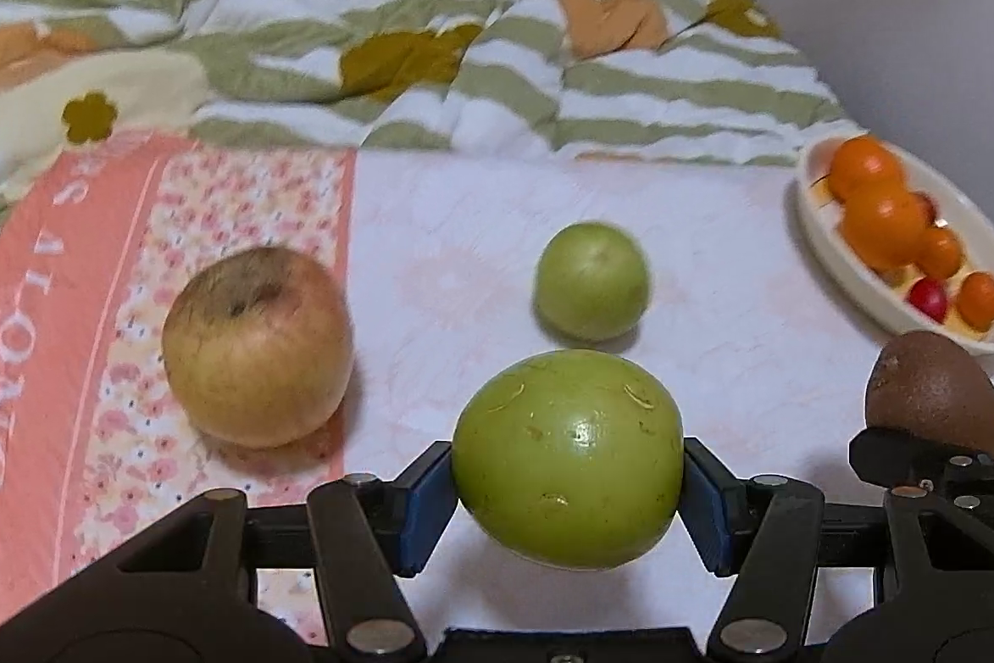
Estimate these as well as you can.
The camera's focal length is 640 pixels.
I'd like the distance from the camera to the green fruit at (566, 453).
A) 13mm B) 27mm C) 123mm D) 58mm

C)

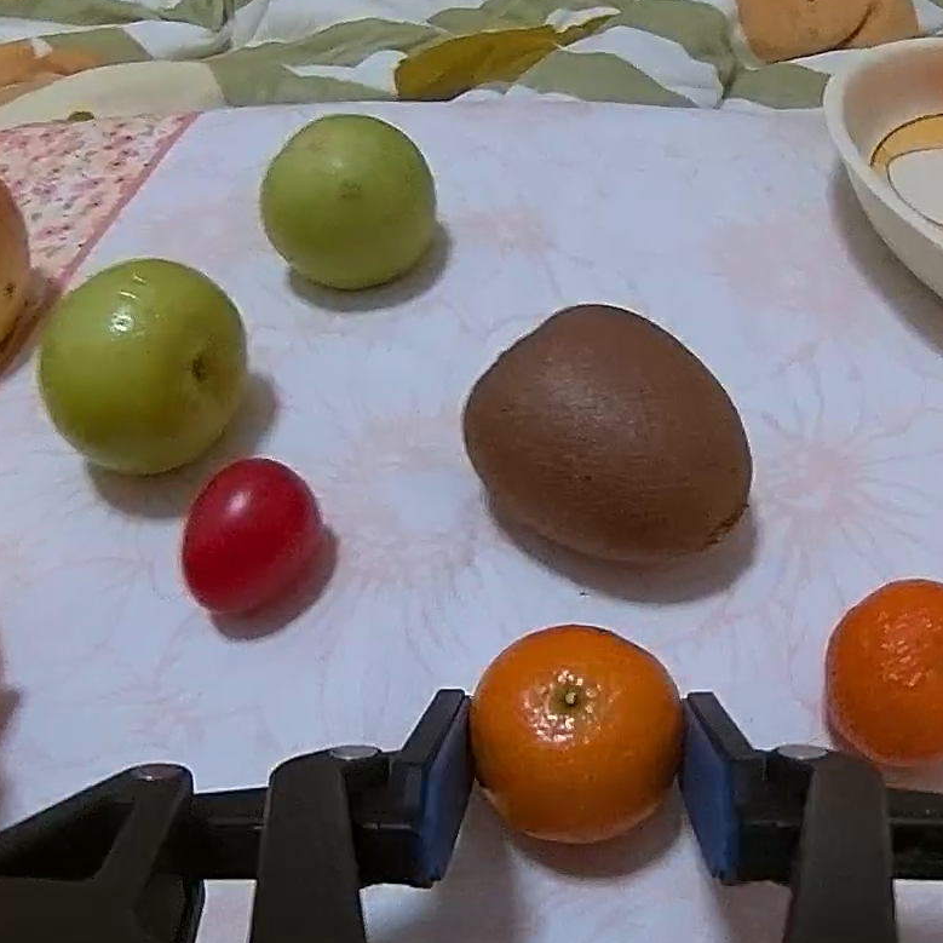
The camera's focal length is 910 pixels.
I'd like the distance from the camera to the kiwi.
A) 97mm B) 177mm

B)

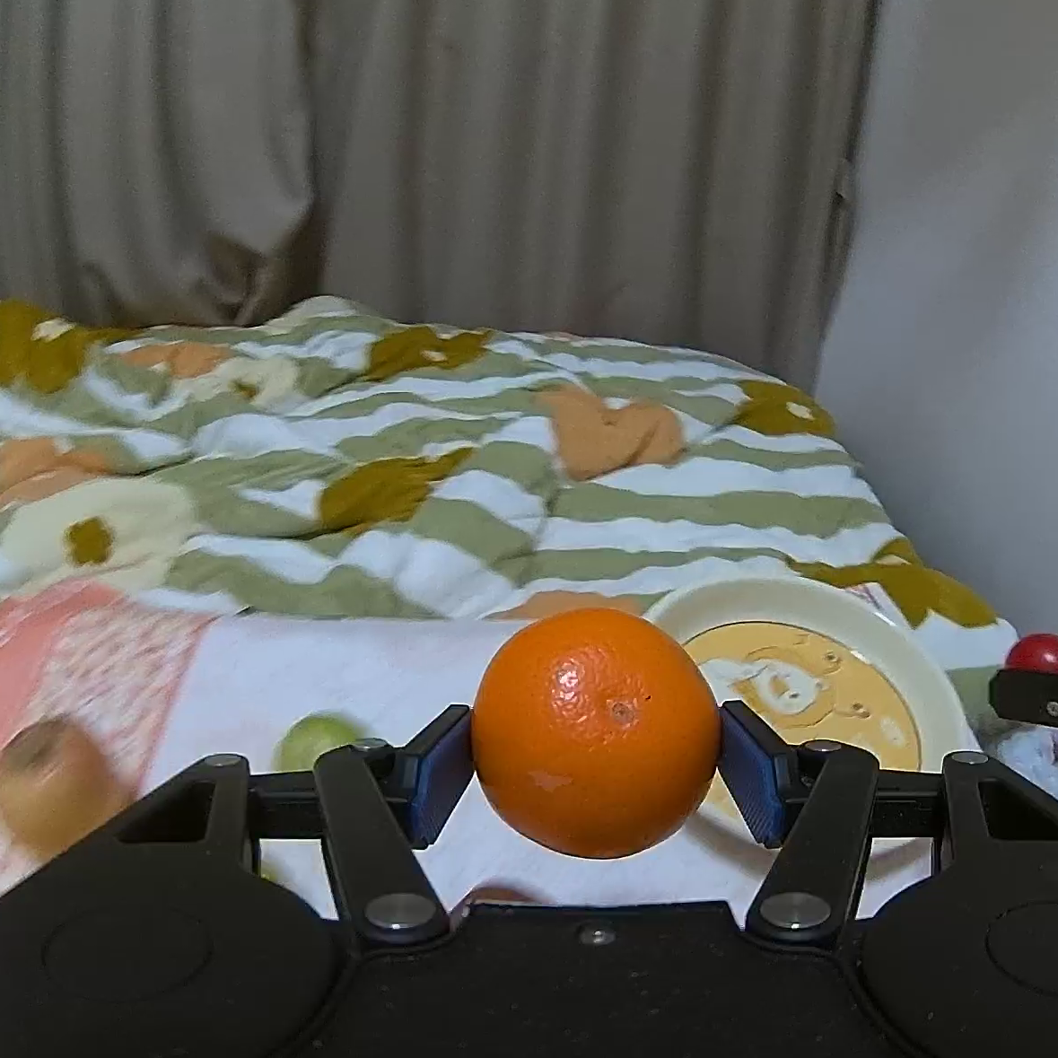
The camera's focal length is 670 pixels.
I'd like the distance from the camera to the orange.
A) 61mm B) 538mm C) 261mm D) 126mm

D)

